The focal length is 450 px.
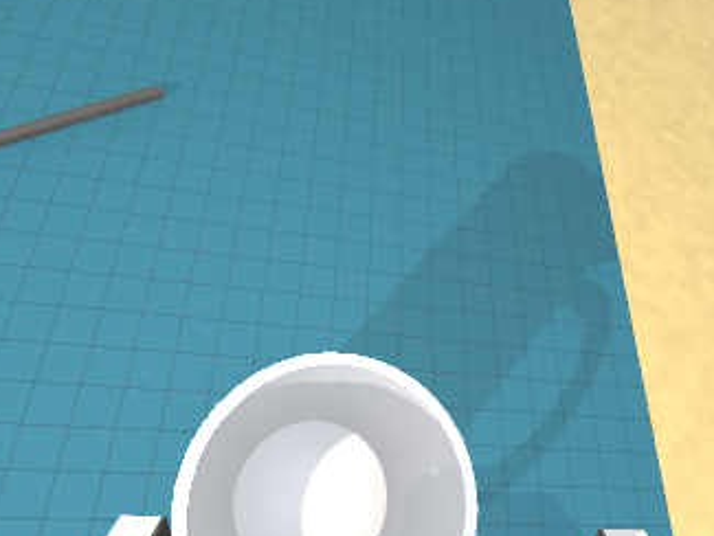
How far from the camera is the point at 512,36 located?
0.350m

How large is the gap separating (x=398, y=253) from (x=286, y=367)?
0.146m

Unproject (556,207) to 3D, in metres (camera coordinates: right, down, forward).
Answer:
(0.126, -0.036, 0.281)

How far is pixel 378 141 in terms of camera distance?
0.928 feet

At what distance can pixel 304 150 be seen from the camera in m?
0.271

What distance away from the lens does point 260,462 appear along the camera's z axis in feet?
0.609

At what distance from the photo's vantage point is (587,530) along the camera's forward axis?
0.193 meters

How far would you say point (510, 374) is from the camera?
8.83 inches

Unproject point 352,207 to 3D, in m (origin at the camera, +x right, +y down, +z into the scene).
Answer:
(-0.001, -0.032, 0.258)

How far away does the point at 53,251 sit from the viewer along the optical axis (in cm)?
22.2

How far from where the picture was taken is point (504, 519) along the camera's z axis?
0.191m
